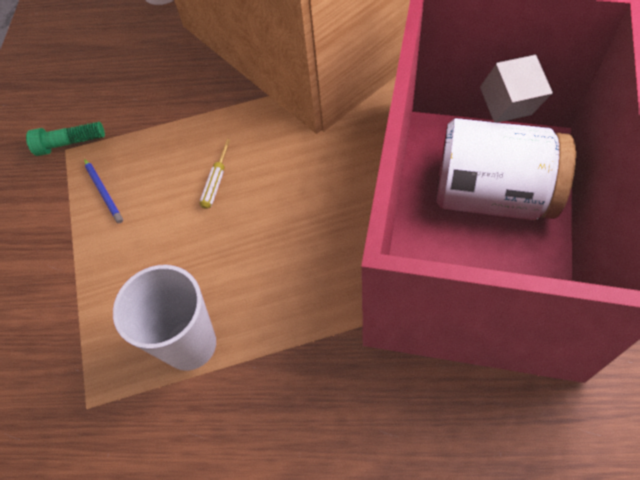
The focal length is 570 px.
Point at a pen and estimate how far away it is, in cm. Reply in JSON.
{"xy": [103, 192], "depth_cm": 64.0}
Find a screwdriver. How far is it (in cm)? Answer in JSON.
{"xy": [213, 180], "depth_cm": 63.0}
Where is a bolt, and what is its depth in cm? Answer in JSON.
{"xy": [62, 137], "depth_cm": 66.4}
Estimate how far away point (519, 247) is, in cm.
57.7
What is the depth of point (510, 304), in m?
0.400
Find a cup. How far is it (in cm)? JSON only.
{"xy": [164, 316], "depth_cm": 53.8}
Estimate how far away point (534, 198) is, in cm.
53.0
